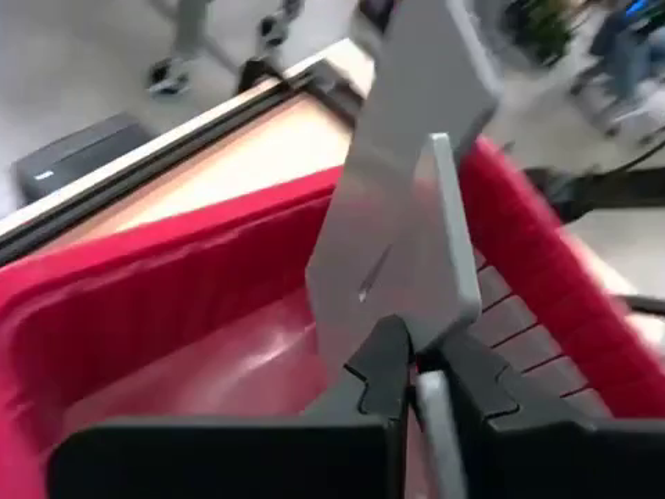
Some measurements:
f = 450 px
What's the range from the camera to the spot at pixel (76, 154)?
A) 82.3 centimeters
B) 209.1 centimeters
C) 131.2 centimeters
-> A
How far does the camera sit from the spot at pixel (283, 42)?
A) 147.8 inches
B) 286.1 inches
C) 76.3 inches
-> C
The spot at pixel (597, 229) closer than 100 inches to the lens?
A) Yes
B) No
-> A
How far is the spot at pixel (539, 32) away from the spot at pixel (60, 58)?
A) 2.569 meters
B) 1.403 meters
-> A
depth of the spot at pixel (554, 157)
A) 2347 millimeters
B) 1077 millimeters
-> A
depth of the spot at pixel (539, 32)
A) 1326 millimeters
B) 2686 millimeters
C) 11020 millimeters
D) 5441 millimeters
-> B
